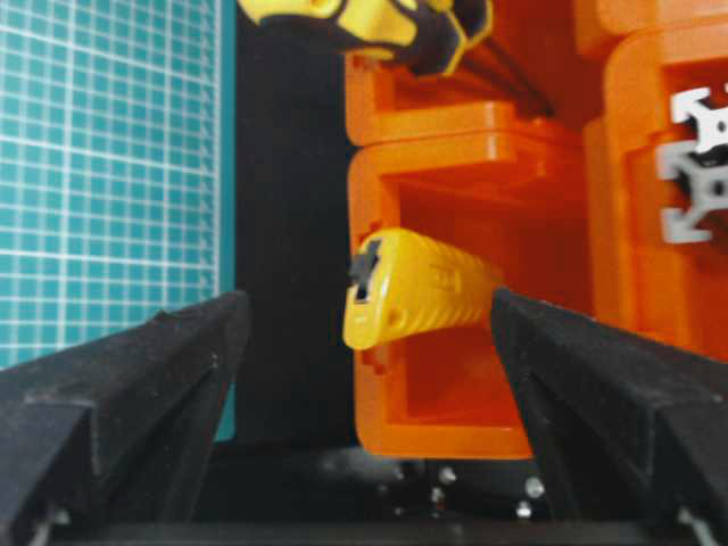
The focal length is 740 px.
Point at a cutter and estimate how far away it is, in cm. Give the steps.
Position in the image: (421, 298)
Edges: (402, 227), (428, 331)
Span in the image = √((428 - 402)² + (331 - 227)²) = 107 px
True span ≈ 3.7 cm
Depth = focal length · true span / span in the image = 740 · 3.7 / 107 = 25.6 cm
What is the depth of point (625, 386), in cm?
9.4
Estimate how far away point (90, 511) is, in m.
0.084
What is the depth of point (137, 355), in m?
0.105
